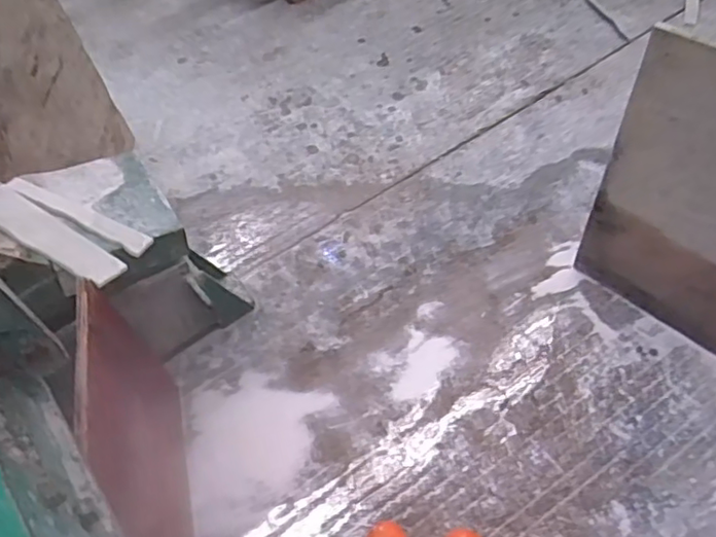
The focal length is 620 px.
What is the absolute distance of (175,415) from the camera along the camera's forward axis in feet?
3.797

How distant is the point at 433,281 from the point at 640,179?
1.572 feet

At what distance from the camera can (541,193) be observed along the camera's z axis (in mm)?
1524

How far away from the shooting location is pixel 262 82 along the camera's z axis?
1816 mm

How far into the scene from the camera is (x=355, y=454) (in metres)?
1.193

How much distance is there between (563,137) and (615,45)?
0.381 meters

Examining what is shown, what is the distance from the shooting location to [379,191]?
156.2cm

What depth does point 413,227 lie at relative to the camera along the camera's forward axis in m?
1.487

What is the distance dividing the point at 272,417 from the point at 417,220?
577mm

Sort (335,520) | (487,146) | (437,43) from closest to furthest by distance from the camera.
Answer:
(335,520) < (487,146) < (437,43)

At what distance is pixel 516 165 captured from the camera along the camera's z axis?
1.559 meters

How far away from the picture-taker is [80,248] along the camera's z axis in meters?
1.012

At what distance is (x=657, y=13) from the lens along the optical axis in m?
1.823

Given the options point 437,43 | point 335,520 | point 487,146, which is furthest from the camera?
point 437,43

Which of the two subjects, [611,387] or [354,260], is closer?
[611,387]

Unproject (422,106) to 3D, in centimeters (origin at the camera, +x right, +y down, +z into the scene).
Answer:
(17.6, -44.5, 171.0)

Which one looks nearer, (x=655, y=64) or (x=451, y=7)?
(x=655, y=64)

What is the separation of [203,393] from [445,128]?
3.016 ft

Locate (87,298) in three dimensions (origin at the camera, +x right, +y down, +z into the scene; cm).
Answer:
(-40.4, 4.5, 92.8)

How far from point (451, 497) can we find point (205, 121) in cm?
118.9

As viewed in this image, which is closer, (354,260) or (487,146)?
(354,260)

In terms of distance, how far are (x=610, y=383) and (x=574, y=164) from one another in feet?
1.979

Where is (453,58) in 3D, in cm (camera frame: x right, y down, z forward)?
(27.9, -61.7, 182.9)
